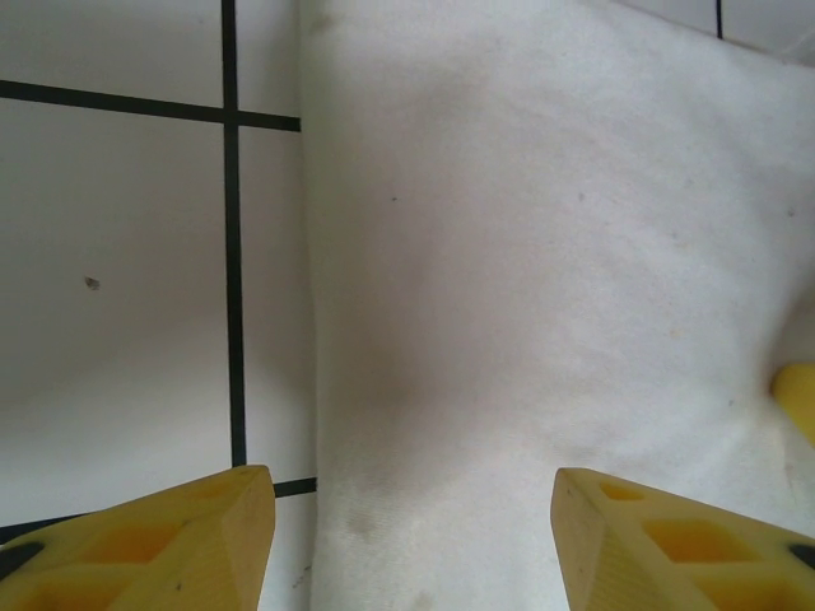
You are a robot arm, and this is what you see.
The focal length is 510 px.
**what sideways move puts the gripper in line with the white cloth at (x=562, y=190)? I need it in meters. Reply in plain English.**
To line the gripper up with the white cloth at (x=562, y=190), it needs to move 0.052m to the right.

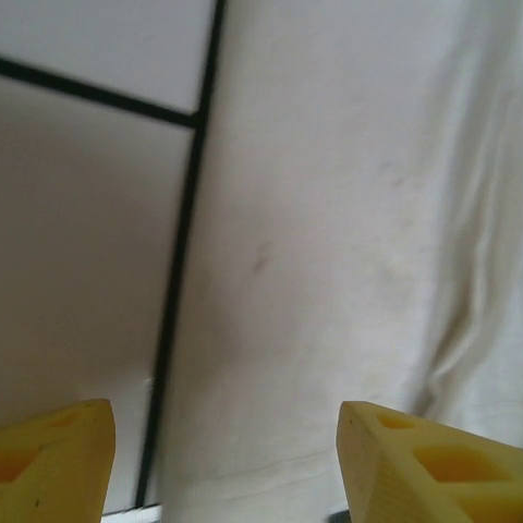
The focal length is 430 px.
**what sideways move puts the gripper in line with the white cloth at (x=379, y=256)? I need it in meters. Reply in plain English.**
To line the gripper up with the white cloth at (x=379, y=256), it needs to move 0.049m to the right.

